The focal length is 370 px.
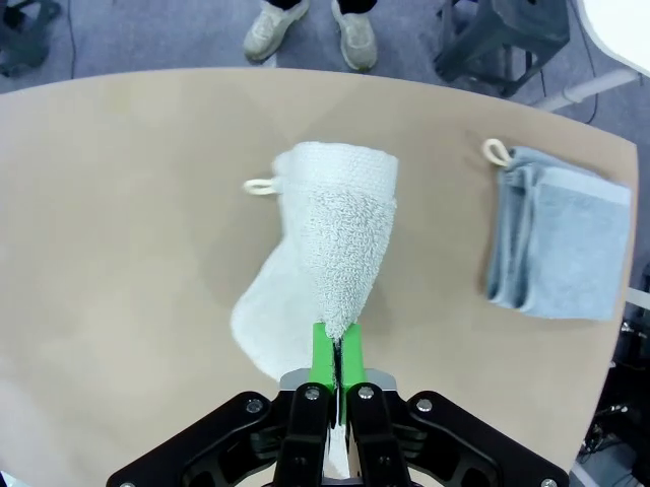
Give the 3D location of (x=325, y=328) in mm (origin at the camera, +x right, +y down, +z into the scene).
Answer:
(0, 29, 137)

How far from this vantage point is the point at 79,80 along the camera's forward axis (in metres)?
0.311

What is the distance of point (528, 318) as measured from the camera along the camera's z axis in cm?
35.0

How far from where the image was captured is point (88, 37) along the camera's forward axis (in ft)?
3.597

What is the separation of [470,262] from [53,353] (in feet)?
1.586

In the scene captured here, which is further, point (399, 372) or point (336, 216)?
point (399, 372)

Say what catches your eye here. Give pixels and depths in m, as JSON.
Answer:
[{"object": "table", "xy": [123, 255], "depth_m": 0.333}, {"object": "cream-white towel", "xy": [325, 255], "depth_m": 0.137}, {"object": "pale blue towel", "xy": [559, 245], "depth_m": 0.317}]

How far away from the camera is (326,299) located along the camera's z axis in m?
0.137

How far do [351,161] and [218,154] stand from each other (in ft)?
0.726

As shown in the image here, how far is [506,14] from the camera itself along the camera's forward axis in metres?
0.742

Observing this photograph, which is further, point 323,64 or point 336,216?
point 323,64

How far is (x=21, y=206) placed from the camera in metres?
0.324

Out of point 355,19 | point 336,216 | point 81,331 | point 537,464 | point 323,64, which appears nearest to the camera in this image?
point 537,464

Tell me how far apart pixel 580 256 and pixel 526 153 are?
121 mm

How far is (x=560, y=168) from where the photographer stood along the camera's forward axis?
299 millimetres

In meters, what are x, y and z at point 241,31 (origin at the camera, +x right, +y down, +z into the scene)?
(-0.303, -0.776, 1.120)

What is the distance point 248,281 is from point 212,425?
0.828 ft

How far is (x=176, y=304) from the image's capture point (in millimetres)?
340
